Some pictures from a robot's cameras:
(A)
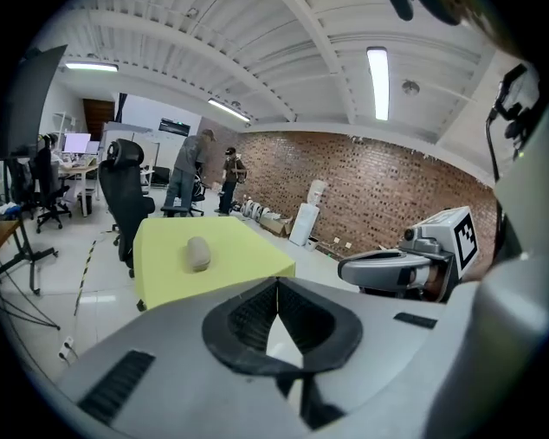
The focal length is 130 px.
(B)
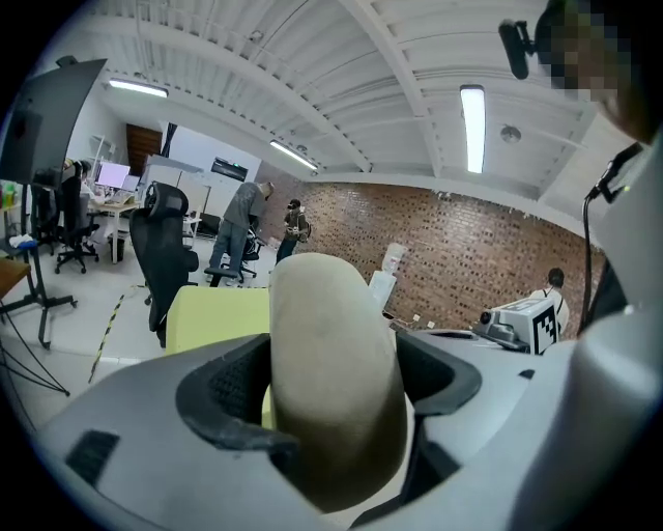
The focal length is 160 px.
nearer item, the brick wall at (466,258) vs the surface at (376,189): The brick wall at (466,258).
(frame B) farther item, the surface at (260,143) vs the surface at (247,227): The surface at (260,143).
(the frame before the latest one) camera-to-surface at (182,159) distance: 163 cm.
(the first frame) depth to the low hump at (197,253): 41 cm.
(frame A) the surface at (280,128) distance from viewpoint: 307 cm.
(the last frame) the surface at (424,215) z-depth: 231 cm.
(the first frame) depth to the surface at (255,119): 365 cm.
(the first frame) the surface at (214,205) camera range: 335 cm.
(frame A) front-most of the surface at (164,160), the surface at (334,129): The surface at (334,129).
